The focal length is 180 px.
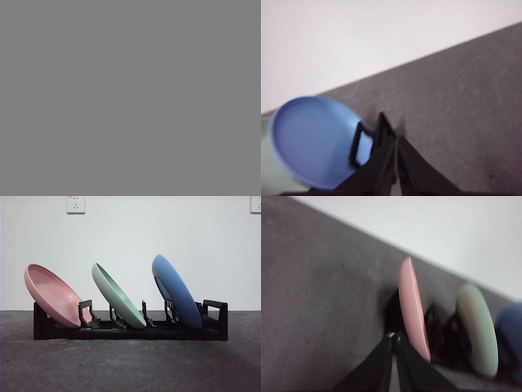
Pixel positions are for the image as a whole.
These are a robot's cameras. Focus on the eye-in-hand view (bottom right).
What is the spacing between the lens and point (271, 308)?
0.314m

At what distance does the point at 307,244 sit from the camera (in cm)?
48.7

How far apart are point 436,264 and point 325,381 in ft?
2.132

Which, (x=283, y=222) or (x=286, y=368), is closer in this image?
(x=286, y=368)

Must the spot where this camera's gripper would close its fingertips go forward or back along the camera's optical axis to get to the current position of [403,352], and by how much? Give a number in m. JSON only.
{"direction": "back", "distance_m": 0.029}

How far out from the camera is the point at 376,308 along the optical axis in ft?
1.424

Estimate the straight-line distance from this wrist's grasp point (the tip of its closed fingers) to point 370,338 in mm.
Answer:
254

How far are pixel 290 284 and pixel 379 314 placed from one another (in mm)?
190

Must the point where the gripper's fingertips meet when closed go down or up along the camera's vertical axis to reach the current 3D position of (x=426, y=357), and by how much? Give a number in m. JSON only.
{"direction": "down", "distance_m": 0.070}

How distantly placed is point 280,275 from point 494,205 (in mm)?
697

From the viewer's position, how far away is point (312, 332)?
31.7cm

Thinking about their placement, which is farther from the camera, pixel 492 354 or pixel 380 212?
pixel 380 212

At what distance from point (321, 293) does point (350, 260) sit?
166 millimetres

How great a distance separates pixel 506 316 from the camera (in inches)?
18.36

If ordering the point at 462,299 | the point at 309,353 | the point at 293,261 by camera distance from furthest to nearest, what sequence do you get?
the point at 293,261 → the point at 462,299 → the point at 309,353

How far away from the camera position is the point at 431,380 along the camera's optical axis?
0.235ft

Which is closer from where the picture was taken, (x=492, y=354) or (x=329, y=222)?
(x=492, y=354)

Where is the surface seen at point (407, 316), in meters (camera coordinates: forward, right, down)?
(0.269, 0.019, 0.033)

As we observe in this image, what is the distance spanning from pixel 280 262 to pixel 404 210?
0.451 metres

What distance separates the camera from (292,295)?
1.157 feet

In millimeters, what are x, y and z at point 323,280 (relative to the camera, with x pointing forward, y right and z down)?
(418, -160, -30)

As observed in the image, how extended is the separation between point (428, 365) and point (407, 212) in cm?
67.0

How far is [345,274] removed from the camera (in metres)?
0.468

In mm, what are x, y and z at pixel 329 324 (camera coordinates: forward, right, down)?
(343, -122, 57)

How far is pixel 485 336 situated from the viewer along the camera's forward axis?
0.308m

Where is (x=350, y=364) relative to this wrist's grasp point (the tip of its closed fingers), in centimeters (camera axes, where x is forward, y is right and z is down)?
(18.5, -7.5, 8.7)

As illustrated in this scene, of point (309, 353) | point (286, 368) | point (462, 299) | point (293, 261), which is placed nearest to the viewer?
point (286, 368)
